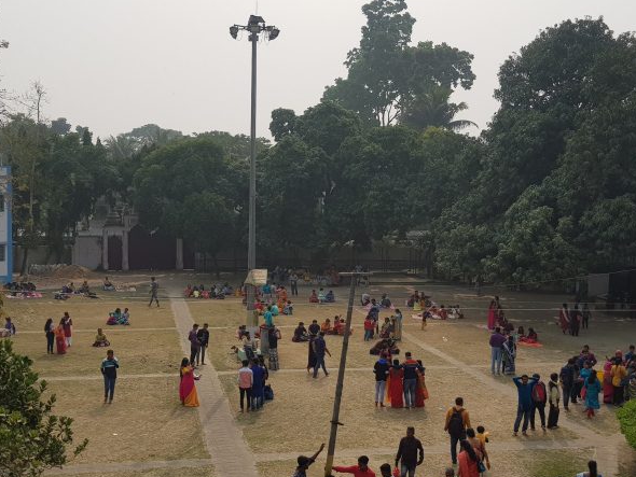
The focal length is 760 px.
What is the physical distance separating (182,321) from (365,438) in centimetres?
1798

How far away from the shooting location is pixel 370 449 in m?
15.3

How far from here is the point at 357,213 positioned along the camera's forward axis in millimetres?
47242

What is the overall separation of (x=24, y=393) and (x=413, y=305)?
29.3 meters

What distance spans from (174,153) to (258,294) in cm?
1629

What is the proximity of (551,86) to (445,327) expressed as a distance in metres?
14.7

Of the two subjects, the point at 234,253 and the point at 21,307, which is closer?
the point at 21,307

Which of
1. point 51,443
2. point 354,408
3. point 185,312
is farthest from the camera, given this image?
point 185,312

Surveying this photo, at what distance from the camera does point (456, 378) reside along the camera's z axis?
22.1m

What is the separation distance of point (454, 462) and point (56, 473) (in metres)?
7.37

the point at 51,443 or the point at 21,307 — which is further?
the point at 21,307

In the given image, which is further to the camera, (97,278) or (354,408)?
(97,278)

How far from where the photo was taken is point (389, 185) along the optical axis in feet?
155

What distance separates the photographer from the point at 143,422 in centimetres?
1711

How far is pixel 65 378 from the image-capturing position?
21285 mm

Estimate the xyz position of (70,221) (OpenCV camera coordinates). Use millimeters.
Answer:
(-17811, -1233, 55135)

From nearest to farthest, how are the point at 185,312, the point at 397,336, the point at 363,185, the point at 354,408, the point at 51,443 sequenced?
1. the point at 51,443
2. the point at 354,408
3. the point at 397,336
4. the point at 185,312
5. the point at 363,185

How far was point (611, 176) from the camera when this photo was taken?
107ft

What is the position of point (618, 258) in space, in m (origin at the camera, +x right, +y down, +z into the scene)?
(12.21, 0.84, 31.00)

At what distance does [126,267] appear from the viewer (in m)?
53.8

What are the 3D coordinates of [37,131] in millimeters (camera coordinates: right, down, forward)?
(-20125, -7638, 55081)

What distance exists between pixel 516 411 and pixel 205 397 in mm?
7759

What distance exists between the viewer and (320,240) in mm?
47766
